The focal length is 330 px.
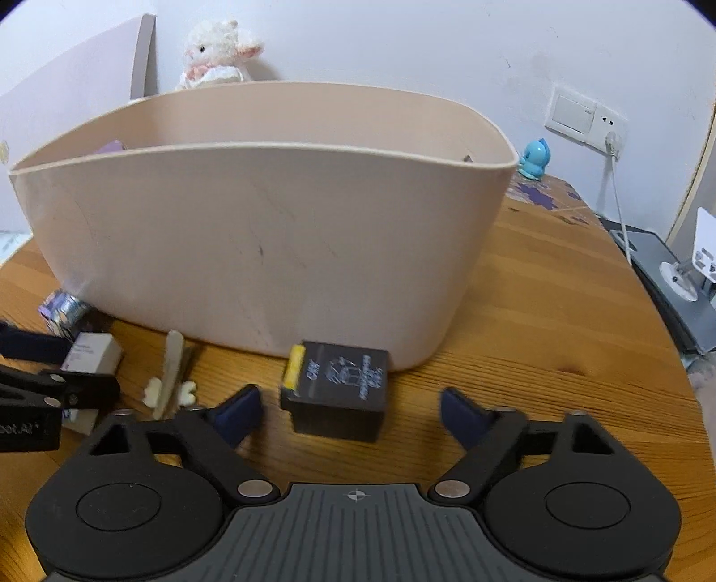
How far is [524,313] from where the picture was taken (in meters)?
0.222

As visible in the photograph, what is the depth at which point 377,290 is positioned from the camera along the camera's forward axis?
0.396 feet

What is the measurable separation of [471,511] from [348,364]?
9.5 centimetres

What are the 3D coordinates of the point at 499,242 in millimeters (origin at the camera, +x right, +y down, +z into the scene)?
(133, -68, 289)

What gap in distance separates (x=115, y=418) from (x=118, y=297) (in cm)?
10.7

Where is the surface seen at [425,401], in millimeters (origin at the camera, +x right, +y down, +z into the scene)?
(35, 45, 166)

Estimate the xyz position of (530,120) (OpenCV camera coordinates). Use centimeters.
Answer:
(30.0, -33.9, 45.2)

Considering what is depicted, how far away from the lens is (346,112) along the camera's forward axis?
24.1 centimetres

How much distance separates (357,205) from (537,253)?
260 mm

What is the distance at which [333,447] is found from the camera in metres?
0.144

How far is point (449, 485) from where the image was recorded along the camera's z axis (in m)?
0.060

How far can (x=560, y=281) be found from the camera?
25.8 cm

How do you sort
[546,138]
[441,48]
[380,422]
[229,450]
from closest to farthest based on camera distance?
[229,450], [380,422], [441,48], [546,138]

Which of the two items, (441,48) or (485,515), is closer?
(485,515)

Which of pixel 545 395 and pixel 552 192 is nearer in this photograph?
pixel 545 395

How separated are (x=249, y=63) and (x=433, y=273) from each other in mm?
612

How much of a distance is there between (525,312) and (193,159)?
0.225 metres

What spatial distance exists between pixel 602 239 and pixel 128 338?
1.654ft

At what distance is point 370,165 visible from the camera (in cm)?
8.5

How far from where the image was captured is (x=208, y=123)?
254 mm

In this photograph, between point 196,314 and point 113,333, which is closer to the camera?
point 196,314

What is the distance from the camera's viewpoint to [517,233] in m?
0.310

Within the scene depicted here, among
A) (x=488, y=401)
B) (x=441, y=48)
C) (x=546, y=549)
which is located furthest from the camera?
(x=441, y=48)
